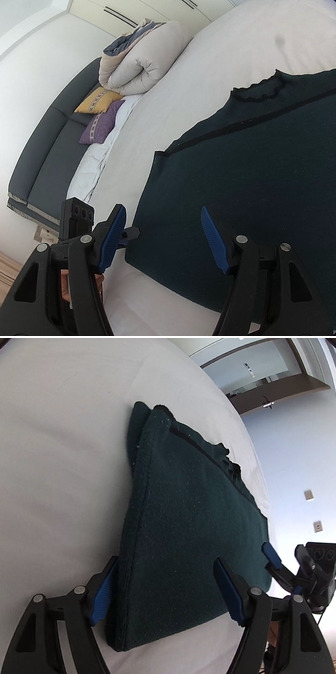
By my estimate, the spot at pixel (x=91, y=140) is 1.210 m from the camera.
By my estimate, the purple cushion located at (x=102, y=124) is 1.118 m from the camera.
The estimated depth of the yellow cushion located at (x=99, y=99) from the camera is 1.186 m.
The rolled beige duvet located at (x=140, y=62) appears at a camera distance of 0.802 m.
By my estimate, the grey headboard located at (x=45, y=144) is 1.217 m from the camera.
The z-distance from the camera to the spot at pixel (x=108, y=148) is 1.021 m.
The spot at pixel (x=139, y=213) is at a depth of 0.339 m.
